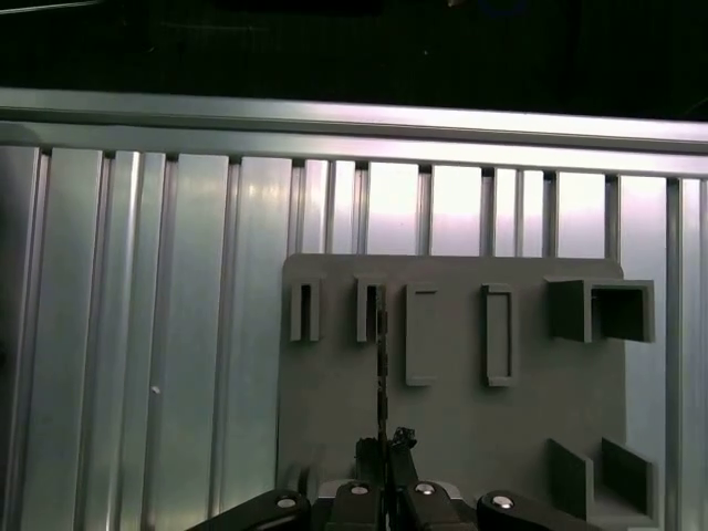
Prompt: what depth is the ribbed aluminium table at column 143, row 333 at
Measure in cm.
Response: 26.4 centimetres

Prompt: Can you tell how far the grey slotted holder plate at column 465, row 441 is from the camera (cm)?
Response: 25.8 centimetres

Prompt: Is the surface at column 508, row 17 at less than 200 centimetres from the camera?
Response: yes

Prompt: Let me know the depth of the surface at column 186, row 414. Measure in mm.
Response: 262 millimetres

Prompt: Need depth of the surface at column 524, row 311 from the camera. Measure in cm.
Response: 26.3 centimetres

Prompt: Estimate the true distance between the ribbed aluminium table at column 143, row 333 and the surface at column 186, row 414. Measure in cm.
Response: 5.5 centimetres

